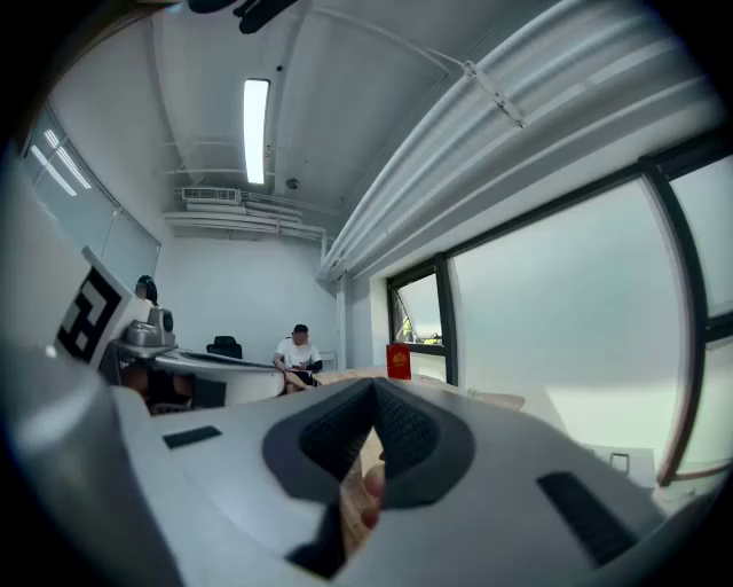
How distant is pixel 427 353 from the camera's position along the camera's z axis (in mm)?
1636

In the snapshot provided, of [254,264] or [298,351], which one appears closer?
[298,351]

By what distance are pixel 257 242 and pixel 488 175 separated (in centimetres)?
330.6

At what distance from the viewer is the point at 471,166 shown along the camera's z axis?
81.1 cm

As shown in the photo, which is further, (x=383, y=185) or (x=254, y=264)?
(x=254, y=264)

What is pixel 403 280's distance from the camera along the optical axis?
205.4cm

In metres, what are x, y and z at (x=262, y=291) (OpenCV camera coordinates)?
(-1.775, 0.009, 2.552)

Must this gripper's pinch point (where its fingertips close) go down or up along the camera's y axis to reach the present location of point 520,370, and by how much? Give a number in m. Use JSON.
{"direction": "down", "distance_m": 0.489}

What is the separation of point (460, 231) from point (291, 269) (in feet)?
8.680

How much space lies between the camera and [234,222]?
7.256ft

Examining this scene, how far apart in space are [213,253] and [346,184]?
2517mm

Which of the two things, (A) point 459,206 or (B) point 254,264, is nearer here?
(A) point 459,206

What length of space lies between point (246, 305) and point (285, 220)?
59.24 inches

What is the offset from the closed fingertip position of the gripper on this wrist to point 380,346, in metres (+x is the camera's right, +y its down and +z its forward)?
(0.126, 0.653, 2.024)

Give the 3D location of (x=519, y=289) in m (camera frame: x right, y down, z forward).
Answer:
(1.007, -0.012, 0.966)

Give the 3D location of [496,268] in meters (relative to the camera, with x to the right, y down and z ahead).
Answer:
(0.936, -0.168, 1.125)

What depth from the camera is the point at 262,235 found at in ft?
8.979

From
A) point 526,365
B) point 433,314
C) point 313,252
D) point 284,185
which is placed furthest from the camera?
point 313,252

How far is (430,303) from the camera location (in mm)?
1909

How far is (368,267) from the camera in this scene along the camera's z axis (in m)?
2.318

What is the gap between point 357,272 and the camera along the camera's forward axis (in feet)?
8.552

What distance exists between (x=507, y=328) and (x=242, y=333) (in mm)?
3248

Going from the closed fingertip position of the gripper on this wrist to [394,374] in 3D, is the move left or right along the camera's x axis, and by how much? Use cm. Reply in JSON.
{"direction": "right", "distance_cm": 17.8}

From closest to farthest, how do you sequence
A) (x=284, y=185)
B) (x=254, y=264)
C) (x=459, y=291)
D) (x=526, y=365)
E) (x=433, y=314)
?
(x=526, y=365), (x=459, y=291), (x=433, y=314), (x=284, y=185), (x=254, y=264)

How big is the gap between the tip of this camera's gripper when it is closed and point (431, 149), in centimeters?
110.8

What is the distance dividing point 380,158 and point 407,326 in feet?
7.334

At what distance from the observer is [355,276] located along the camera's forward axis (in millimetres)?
2710
